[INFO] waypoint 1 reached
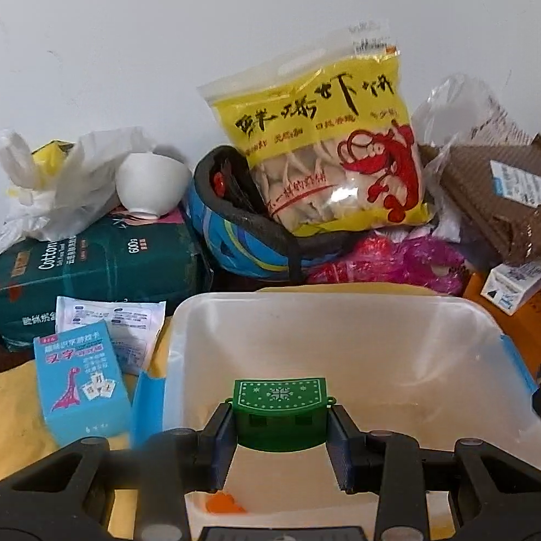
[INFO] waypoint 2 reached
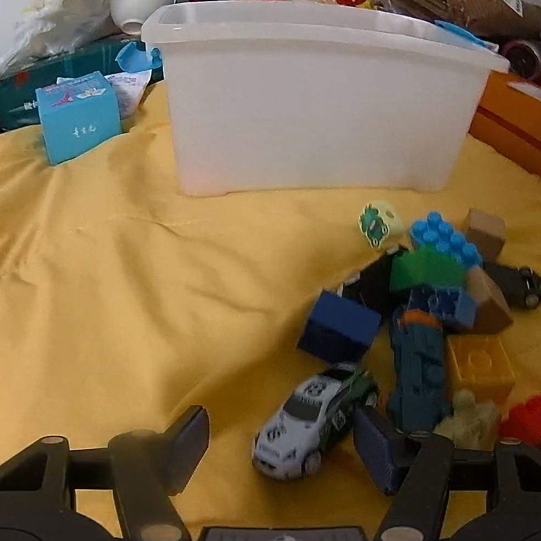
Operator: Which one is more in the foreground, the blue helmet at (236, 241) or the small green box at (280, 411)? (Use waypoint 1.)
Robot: The small green box.
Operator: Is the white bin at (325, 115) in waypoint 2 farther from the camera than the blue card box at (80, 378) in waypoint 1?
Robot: No.
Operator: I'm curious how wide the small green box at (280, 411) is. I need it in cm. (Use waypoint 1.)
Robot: ~3.2 cm.
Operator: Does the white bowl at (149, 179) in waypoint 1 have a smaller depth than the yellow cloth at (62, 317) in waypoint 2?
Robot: No.
